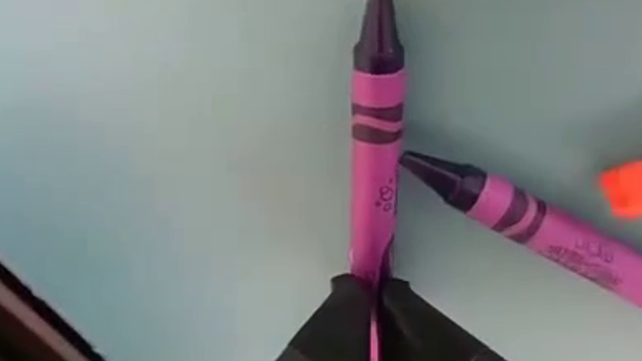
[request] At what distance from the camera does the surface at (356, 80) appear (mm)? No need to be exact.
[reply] Approximately 82 millimetres
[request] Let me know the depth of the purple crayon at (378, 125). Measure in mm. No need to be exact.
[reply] Approximately 83 millimetres
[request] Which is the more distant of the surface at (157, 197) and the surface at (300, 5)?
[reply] The surface at (157, 197)
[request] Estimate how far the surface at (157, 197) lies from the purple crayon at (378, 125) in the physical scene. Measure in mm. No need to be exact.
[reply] Approximately 53 millimetres
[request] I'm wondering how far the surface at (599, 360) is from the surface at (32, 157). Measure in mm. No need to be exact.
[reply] Approximately 123 millimetres
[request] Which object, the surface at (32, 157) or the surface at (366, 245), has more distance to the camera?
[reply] The surface at (32, 157)
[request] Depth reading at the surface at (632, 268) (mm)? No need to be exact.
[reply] Approximately 86 millimetres
